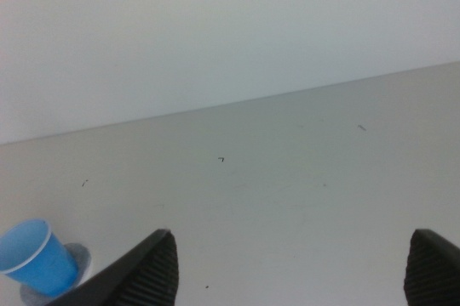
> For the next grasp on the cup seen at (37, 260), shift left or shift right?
Left
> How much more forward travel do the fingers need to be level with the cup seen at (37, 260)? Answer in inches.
9.5 in
